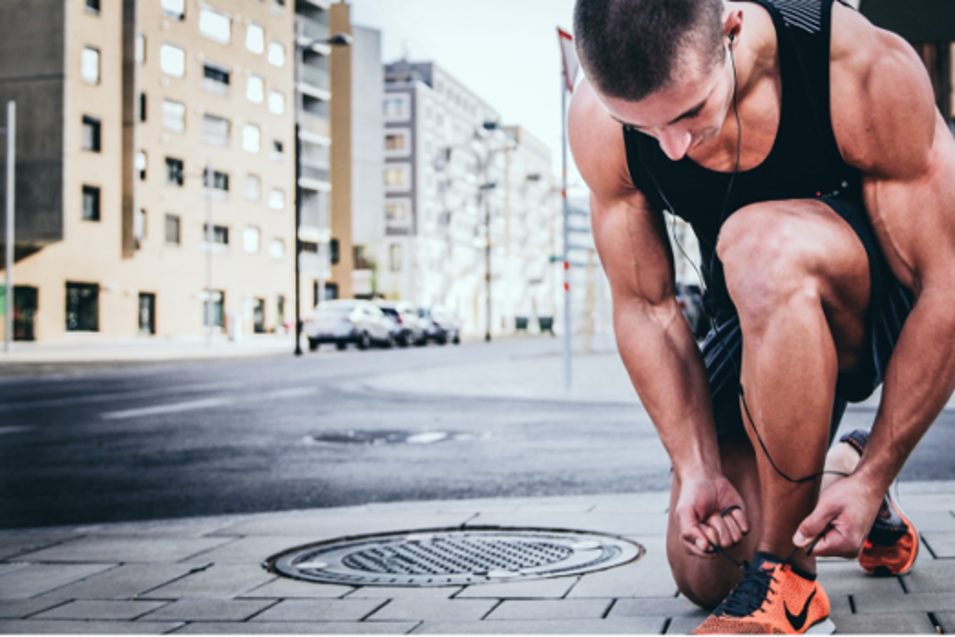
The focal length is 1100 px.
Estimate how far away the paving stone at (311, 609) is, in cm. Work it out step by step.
Endpoints: (253, 620), (385, 598)
Real size ≈ 30.6 cm
Apparent size = √((385 - 253)² + (620 - 598)²) = 134 px
Distance from the camera = focal length · real size / apparent size = 1100 · 30.6 / 134 = 251.2 cm
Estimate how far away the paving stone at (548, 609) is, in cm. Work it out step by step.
Endpoints: (492, 610), (607, 607)
Real size ≈ 25.4 cm
Apparent size = √((607 - 492)² + (610 - 607)²) = 115 px
Distance from the camera = focal length · real size / apparent size = 1100 · 25.4 / 115 = 243.0 cm
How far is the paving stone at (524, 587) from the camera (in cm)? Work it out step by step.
Endpoints: (454, 596), (573, 586)
Real size ≈ 28.9 cm
Apparent size = √((573 - 454)² + (596 - 586)²) = 119 px
Distance from the camera = focal length · real size / apparent size = 1100 · 28.9 / 119 = 267.1 cm
